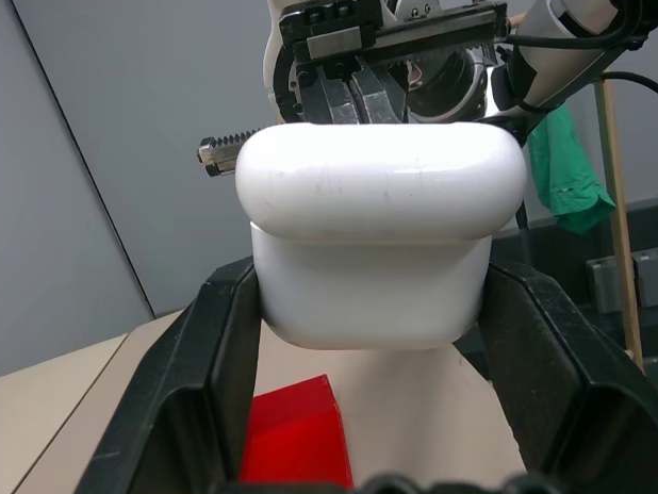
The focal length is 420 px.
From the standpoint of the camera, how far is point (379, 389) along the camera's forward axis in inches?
12.19

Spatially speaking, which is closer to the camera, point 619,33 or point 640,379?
point 640,379

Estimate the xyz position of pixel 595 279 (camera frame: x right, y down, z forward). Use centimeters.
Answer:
(74.2, 9.1, 115.3)

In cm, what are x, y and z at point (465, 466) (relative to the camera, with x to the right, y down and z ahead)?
(7.3, 11.9, 22.2)

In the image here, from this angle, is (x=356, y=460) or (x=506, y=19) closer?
(x=506, y=19)

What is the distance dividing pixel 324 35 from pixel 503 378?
0.116m

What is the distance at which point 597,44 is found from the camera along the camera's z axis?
0.739 ft

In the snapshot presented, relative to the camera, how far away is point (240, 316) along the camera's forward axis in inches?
2.97

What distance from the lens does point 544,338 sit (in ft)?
0.215

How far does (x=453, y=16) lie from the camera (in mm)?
141

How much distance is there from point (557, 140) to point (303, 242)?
2.930 feet

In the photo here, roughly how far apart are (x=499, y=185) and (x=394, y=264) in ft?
0.081

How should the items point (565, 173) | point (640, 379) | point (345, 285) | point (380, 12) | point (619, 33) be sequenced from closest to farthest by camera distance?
point (640, 379) < point (345, 285) < point (380, 12) < point (619, 33) < point (565, 173)

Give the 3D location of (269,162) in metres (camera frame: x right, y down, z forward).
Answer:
(-0.009, -0.013, 0.067)

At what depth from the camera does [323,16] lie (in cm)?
13.7

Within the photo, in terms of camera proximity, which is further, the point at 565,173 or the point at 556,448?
the point at 565,173

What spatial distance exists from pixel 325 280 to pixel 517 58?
278mm

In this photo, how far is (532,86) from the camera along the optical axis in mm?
289

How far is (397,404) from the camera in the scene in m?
0.288

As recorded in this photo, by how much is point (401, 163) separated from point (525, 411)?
0.155ft

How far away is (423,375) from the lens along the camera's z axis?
1.015ft

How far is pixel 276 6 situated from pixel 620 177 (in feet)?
3.386

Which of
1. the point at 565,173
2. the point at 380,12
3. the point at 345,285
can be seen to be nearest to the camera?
the point at 345,285
